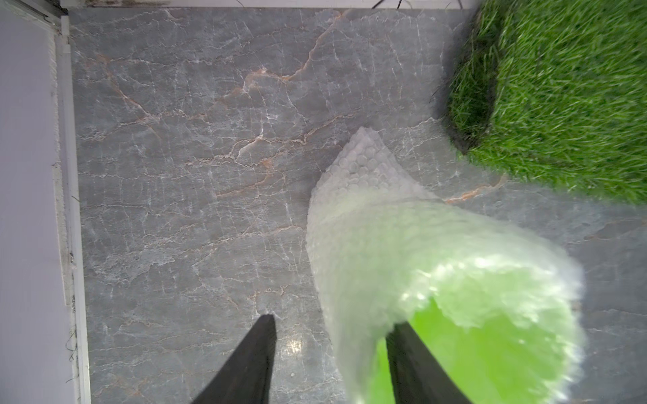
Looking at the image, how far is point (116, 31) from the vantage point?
24.9cm

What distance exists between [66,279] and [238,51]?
36.8 cm

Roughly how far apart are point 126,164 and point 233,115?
13.4cm

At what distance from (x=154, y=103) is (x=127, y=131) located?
43 millimetres

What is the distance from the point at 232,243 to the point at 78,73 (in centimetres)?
24.6

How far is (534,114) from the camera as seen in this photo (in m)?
0.20

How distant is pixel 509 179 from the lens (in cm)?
24.8

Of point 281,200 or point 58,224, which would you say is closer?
point 281,200

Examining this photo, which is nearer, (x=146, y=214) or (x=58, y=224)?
(x=146, y=214)

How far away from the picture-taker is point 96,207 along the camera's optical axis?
0.26 metres

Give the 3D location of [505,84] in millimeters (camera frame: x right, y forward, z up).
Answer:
(149, 189, 90)

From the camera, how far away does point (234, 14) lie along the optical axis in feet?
0.80

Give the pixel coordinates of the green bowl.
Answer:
(455, 349)

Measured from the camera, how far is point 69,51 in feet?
0.82

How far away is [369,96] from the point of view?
0.25m

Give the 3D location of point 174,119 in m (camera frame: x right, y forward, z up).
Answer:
(-0.170, 0.253, 0.084)

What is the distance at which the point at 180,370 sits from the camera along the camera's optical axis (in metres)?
0.27
